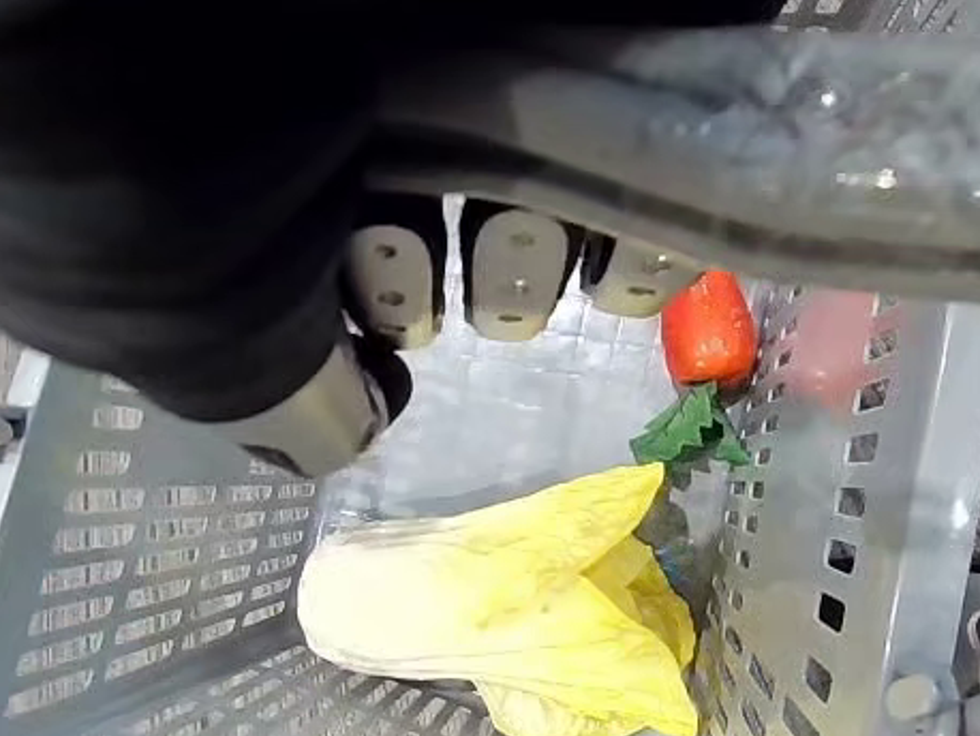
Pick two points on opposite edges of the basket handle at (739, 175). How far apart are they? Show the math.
Physical span ≈ 2.0 cm
Opposite edges: (737, 270), (744, 28)
Span in pixels = sqrt((744 - 737)^2 + (270 - 28)^2) = 242 px
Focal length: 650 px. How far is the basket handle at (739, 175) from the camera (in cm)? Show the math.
Distance = focal length * physical span / span in pixels = 650 * 2.0 / 242 = 5.4 cm
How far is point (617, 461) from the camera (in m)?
0.383
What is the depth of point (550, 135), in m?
0.058
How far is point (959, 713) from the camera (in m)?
0.121
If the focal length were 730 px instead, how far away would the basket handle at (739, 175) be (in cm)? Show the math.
Distance = focal length * physical span / span in pixels = 730 * 2.0 / 242 = 6.0 cm
